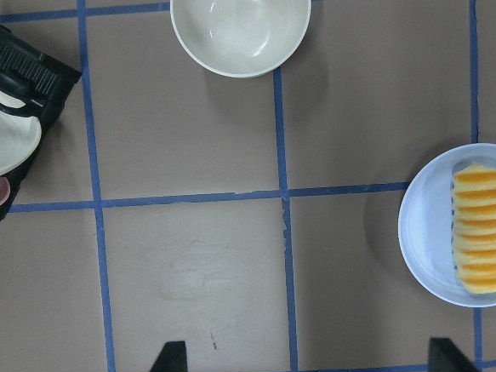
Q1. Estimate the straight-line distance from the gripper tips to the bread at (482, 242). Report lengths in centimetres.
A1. 37.7

